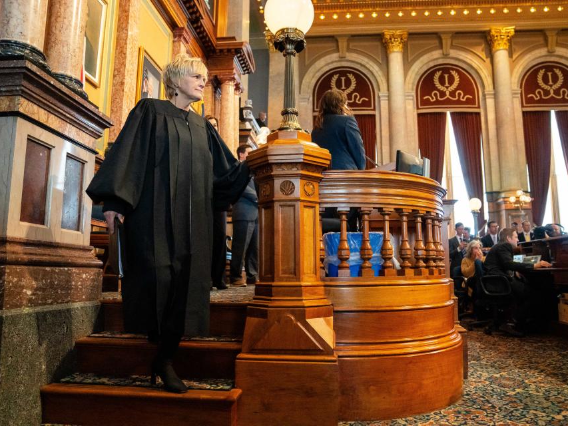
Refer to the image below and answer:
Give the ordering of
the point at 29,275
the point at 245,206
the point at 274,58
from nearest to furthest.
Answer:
the point at 29,275
the point at 245,206
the point at 274,58

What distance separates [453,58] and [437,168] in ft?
10.8

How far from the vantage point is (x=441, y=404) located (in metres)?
2.35

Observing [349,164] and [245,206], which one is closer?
[349,164]

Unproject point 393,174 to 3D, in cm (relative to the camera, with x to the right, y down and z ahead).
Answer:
(60, -21, 248)

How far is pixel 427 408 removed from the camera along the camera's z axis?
2290 mm

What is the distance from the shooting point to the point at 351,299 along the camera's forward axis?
2320 mm

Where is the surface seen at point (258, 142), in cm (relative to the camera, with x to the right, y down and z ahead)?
(-51, -140, 895)

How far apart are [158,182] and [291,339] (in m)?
0.91

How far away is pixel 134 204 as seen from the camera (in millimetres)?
1914

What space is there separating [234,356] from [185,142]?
1031mm

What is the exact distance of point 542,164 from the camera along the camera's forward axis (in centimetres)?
1259

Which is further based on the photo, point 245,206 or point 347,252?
point 245,206

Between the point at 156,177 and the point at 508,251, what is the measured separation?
469 cm

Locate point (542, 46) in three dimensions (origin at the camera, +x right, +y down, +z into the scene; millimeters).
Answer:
(7413, -4765, 12812)

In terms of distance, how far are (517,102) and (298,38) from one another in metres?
12.3

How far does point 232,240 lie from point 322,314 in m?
2.17

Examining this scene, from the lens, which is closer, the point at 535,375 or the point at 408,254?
the point at 408,254

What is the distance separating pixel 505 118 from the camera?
1237cm

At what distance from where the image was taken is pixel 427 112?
12.9m

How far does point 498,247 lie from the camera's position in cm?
538

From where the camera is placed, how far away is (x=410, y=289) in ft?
7.92

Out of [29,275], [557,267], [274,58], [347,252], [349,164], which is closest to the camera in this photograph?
[29,275]
